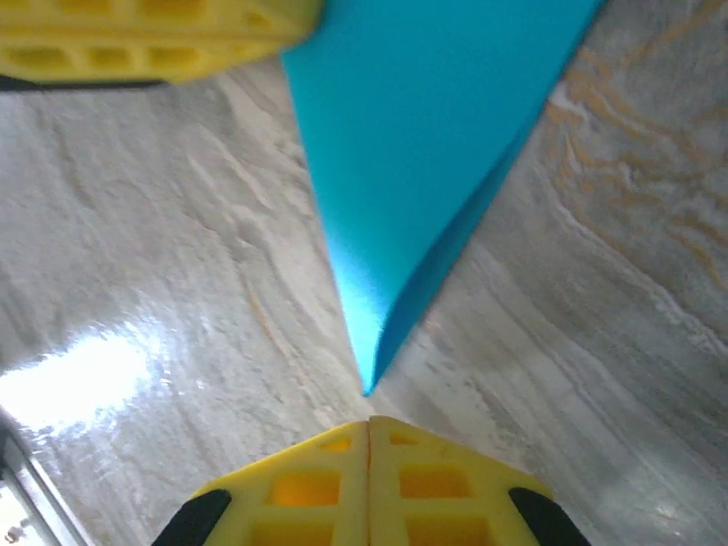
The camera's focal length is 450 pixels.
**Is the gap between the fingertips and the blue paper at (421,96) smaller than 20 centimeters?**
Yes

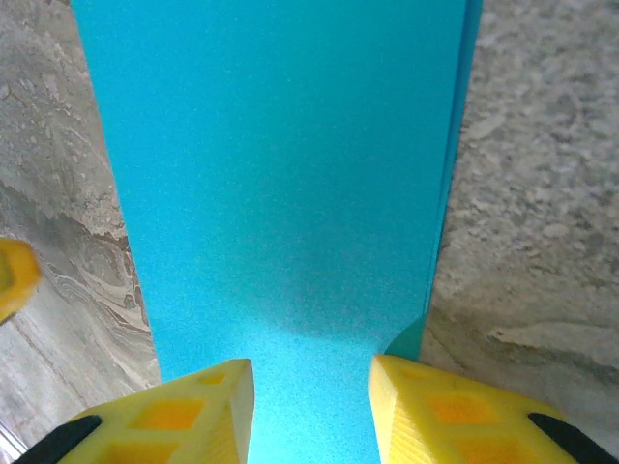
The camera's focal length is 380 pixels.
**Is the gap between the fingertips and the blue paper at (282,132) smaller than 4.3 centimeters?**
No

